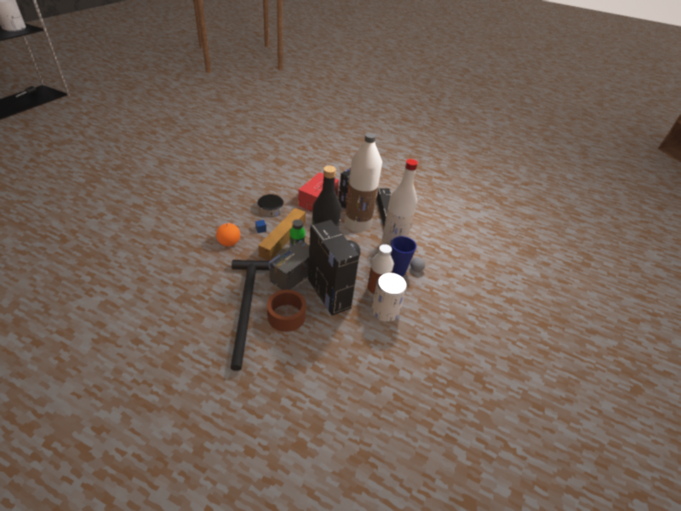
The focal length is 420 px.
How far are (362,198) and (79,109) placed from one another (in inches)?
53.56

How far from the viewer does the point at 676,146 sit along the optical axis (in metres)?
1.980

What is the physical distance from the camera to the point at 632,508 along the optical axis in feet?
2.636

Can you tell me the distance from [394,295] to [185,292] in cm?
54.2

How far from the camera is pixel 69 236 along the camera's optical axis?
3.998 feet

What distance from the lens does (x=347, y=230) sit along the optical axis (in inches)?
52.85

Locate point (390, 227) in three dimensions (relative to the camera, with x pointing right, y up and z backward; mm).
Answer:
(143, 79, -1209)

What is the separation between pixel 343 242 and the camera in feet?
3.291

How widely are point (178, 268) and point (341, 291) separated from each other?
47.0 centimetres

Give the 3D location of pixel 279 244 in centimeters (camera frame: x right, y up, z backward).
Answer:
(-17.7, 3.4, -122.7)

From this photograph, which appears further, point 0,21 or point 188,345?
point 0,21

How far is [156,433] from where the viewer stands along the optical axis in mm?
833

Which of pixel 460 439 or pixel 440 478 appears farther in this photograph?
pixel 460 439

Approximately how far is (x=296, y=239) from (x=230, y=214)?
0.293 metres

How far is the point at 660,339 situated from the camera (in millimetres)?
1118

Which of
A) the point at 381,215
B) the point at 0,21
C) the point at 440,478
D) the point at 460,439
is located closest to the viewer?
the point at 440,478

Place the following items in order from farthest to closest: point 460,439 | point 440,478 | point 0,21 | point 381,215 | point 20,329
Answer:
point 0,21
point 381,215
point 20,329
point 460,439
point 440,478

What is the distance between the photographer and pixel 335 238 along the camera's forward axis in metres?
1.012

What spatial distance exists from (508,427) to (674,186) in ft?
4.770

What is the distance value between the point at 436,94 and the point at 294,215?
1.348 metres

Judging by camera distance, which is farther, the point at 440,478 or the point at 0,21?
the point at 0,21

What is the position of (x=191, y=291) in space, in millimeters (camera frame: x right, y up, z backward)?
(-392, -95, -1105)

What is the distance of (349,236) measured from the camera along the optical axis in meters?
1.322
